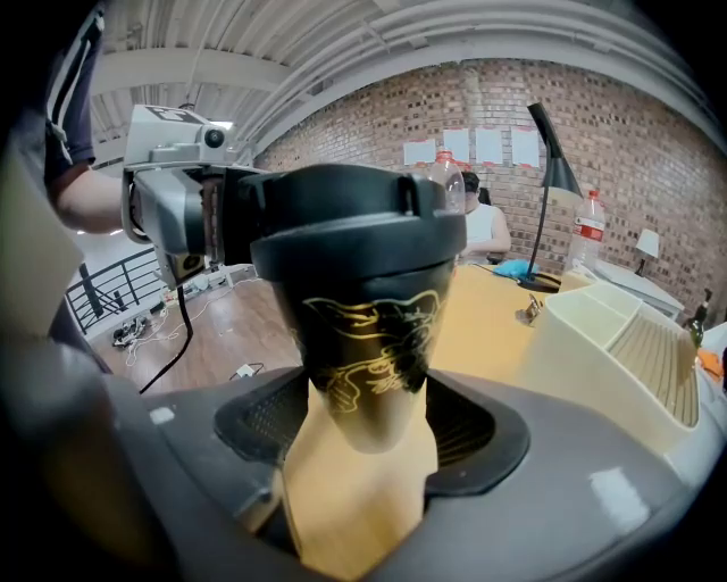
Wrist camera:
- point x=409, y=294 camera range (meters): 0.061
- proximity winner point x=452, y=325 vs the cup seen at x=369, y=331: cup seen at x=369, y=331
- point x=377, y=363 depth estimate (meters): 0.072
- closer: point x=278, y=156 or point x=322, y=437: point x=322, y=437
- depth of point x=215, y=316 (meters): 1.585
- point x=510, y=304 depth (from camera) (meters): 0.321
